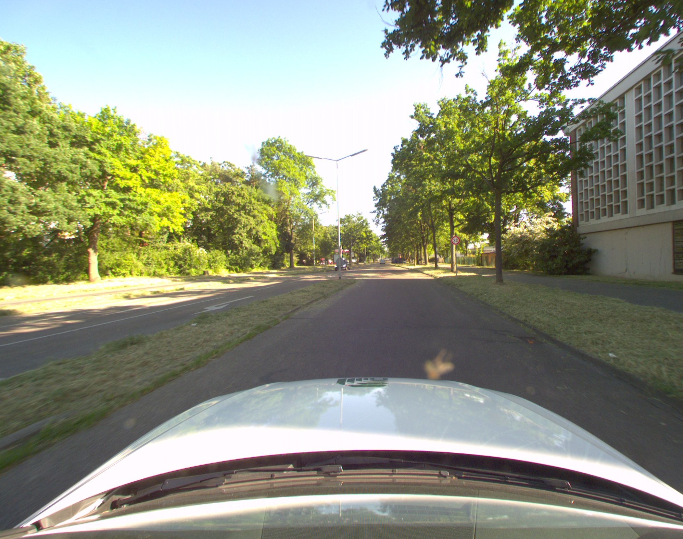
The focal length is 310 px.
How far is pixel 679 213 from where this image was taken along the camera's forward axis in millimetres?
12585

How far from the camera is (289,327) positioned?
7262mm

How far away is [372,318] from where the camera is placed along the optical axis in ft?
26.2

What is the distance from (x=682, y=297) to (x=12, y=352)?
15938mm

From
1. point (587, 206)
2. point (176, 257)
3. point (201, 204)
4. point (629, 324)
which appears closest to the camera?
point (629, 324)

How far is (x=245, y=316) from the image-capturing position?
830 centimetres

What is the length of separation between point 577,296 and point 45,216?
83.4 feet

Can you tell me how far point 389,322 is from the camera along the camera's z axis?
7.60 meters

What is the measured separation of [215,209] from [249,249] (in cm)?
991

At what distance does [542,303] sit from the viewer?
8.16 metres

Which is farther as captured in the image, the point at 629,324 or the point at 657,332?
the point at 629,324

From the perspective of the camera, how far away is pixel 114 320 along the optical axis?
373 inches

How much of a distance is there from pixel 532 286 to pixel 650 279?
5.77 meters

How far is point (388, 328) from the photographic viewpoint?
6839 millimetres

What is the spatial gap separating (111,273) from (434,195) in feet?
97.2

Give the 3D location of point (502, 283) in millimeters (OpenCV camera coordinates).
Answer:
(7348, 616, 14066)

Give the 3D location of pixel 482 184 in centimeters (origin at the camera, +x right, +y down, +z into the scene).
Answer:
(779, -467, 1691)

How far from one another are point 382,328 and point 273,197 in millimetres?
44403

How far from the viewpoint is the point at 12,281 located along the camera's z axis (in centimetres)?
2372

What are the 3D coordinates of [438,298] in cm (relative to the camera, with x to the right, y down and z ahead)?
(374, 110, 1200)

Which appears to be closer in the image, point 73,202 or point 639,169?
point 639,169

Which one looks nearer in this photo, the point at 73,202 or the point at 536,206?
the point at 73,202

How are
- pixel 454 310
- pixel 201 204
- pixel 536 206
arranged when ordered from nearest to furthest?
1. pixel 454 310
2. pixel 536 206
3. pixel 201 204
